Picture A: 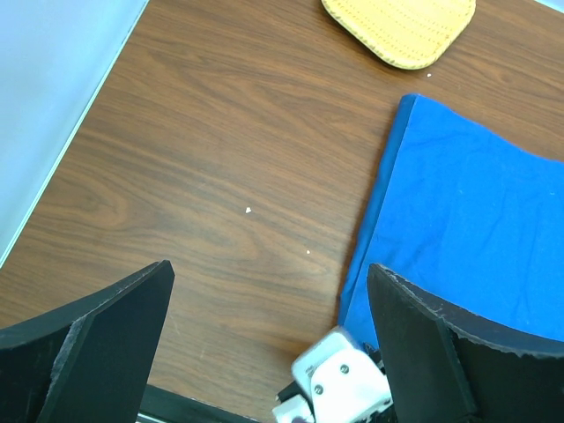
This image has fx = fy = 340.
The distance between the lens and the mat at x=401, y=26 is 47.9 centimetres.
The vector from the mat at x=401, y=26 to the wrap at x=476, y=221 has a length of 29.1 centimetres.
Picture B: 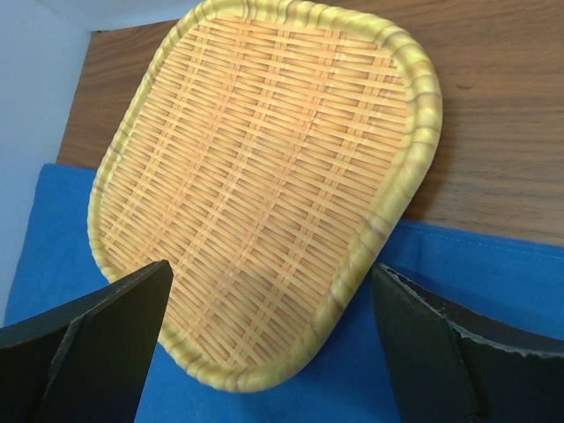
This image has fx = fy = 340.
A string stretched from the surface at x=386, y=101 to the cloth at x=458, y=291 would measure 8.7 centimetres.
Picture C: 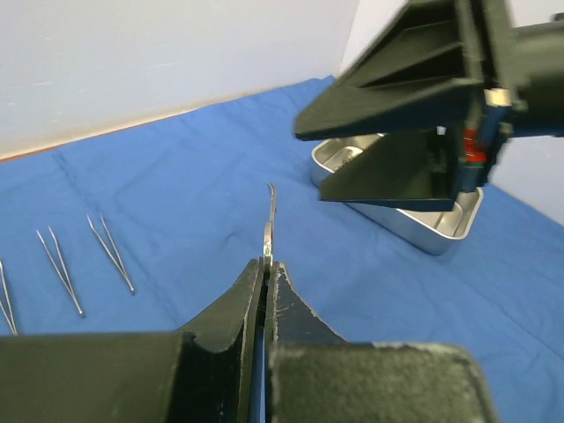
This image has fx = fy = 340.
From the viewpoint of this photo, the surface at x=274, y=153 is 55.7 centimetres away.
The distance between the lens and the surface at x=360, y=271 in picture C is 41.9 centimetres.
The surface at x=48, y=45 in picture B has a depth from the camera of 32.8 centimetres.
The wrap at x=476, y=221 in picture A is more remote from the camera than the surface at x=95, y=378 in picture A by 30.8 centimetres.
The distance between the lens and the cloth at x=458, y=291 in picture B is 13.5 centimetres.
